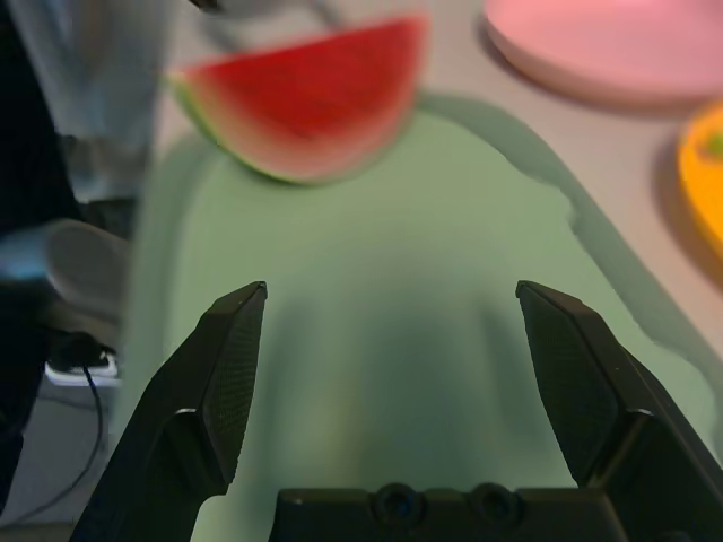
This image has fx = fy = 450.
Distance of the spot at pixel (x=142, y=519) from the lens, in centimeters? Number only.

6.7

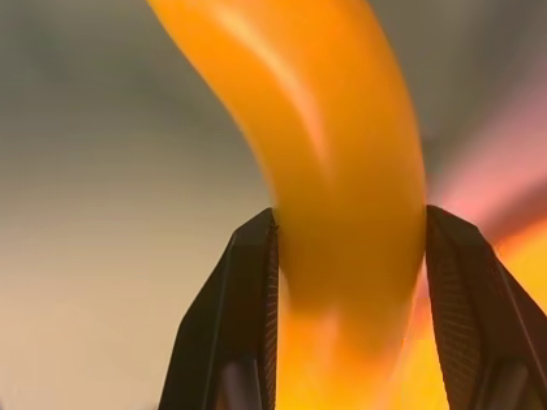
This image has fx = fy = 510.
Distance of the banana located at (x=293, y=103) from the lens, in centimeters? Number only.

10.2

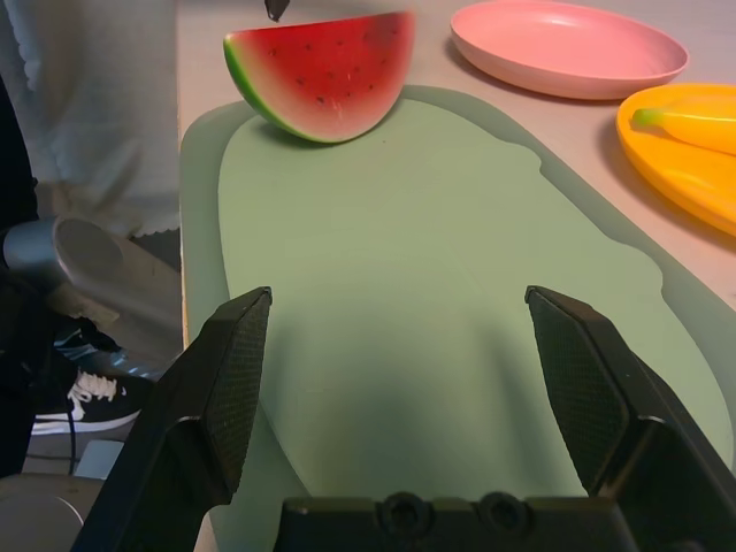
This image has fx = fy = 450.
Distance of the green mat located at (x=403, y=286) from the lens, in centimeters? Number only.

19.7

